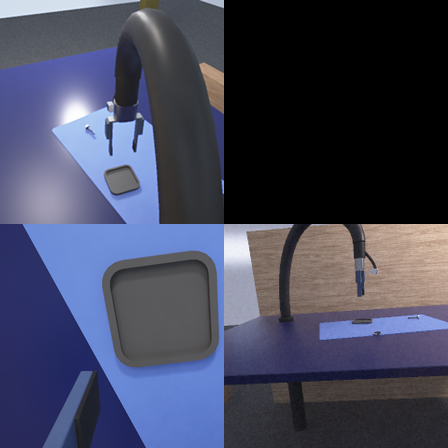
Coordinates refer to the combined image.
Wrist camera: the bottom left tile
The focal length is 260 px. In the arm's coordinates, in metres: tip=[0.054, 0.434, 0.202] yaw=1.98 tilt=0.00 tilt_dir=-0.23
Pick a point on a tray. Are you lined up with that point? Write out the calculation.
Tray: pixel (163, 308)
Where the gripper would land: (157, 314)
Offset right in the image: about 0.005 m
Offset up in the image: about 0.006 m
Image right, in the arm's axes = (cos(yaw), sin(yaw)) = (cos(1.98), sin(1.98)) = (-0.398, 0.917)
Image up, in the arm's axes = (-sin(yaw), cos(yaw)) = (-0.917, -0.398)
Move = offset right * image right + offset up * image up = 0.005 * (-0.398, 0.917) + 0.006 * (-0.917, -0.398) = (-0.007, 0.002) m
New position = tip + move = (0.054, 0.434) + (-0.007, 0.002) = (0.047, 0.436) m
Length of the move = sqrt((-0.007)^2 + 0.002^2) = 0.007 m
Lined up (within 0.02 m)? 0.007 < 0.02, so yes
